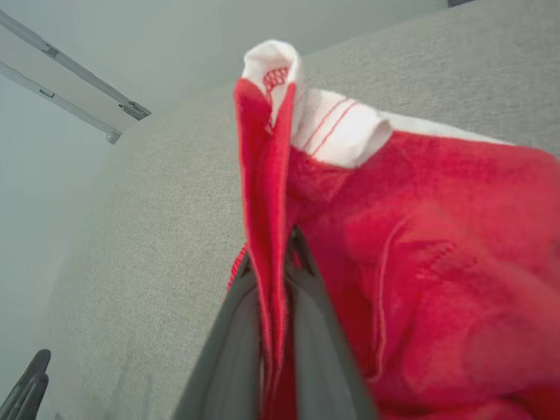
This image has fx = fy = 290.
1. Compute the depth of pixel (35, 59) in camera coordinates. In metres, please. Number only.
0.785
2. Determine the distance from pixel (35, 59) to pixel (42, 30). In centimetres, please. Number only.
8.4
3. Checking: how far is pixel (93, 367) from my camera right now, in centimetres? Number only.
29.6
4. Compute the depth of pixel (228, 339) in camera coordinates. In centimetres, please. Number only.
6.4
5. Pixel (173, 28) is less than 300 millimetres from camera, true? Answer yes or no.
no
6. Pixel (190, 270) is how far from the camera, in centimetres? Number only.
26.5
